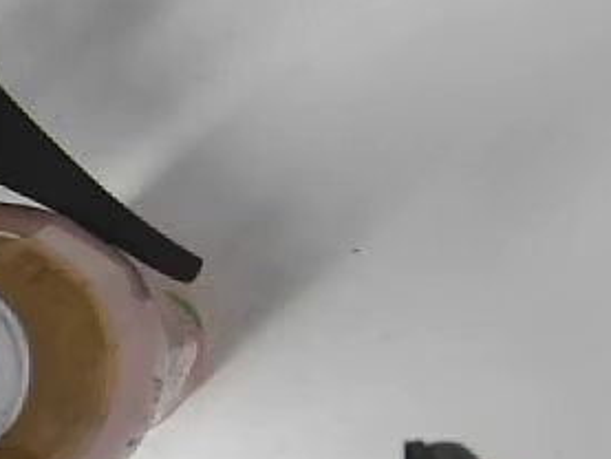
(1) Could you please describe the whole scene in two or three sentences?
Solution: A rounded, see-through container that looks like a bottle or jar, with pinkish sides and an amber-brown area inside its rim, is partly visible at the left edge on a plain, pale surface. A dark, tapered gripper finger reaches in beside it, and another dark shape peeks in at the bottom edge. A soft shadow stretches across the otherwise mostly empty surface.
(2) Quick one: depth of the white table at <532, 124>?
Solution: About 37.4 centimeters.
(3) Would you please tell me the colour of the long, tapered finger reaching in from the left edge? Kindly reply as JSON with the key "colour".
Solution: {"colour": "black"}
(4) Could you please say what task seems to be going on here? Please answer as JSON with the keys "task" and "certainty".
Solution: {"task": "possibly grasping, moving or releasing the rounded container at the left", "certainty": "low, as a single photo does not show which action is under way"}
